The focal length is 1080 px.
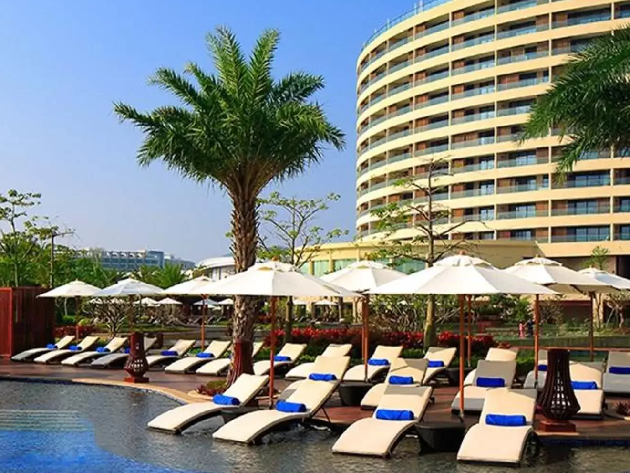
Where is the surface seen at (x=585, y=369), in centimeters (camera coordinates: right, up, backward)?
(456, -223, -1870)

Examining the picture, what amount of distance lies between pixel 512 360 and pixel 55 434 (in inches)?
352

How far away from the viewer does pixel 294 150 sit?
70.6 ft

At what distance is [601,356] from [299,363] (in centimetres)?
1000

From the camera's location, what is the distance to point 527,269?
18937mm

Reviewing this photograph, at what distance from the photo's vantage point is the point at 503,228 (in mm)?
77146

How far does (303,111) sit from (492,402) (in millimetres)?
8377

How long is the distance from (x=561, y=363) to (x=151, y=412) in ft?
22.8

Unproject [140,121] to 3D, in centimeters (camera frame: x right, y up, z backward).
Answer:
(-351, 231, -2148)

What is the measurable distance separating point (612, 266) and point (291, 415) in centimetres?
6141

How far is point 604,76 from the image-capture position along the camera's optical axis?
17.5 metres

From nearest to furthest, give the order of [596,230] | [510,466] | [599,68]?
[510,466]
[599,68]
[596,230]

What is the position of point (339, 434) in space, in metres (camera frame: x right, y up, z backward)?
(0.34, -2.85, -15.84)

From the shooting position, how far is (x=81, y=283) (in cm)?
2900

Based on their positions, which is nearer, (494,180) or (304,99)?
(304,99)

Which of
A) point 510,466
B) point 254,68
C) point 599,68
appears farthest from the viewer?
point 254,68

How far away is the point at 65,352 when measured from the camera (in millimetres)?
28750

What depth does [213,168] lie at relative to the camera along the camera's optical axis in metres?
21.7

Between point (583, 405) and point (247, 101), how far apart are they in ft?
28.3

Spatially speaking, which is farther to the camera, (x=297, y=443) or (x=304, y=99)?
(x=304, y=99)

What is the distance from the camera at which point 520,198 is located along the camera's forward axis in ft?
251

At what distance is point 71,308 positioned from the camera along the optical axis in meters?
53.2
